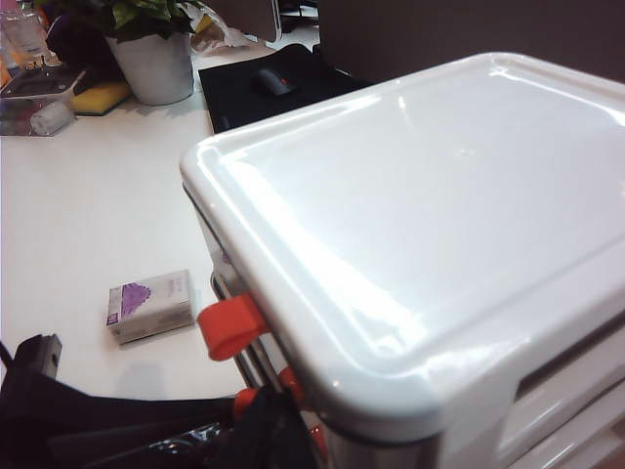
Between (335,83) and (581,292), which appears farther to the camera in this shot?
(335,83)

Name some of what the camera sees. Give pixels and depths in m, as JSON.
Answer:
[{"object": "potted plant", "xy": [152, 58], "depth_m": 0.817}]

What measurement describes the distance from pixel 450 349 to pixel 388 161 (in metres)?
0.074

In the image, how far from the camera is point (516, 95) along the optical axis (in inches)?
6.85

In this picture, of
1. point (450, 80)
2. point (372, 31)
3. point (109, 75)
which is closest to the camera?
point (450, 80)

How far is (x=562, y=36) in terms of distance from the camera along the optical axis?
496 mm

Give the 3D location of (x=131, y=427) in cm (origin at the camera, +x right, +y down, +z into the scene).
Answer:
(-6.2, 6.4, 14.7)

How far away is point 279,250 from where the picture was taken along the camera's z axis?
0.360 feet

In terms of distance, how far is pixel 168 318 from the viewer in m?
0.412

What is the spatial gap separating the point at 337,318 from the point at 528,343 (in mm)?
37

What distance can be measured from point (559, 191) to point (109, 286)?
0.466 metres

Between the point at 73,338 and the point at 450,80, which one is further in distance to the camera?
the point at 73,338

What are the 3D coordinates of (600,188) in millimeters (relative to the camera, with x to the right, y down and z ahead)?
(77, -12, 122)

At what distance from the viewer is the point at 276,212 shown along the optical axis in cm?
12.4

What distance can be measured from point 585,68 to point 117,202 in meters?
0.600

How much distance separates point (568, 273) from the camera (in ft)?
0.322

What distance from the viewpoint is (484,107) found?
0.548 feet

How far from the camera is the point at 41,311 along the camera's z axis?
46.1cm
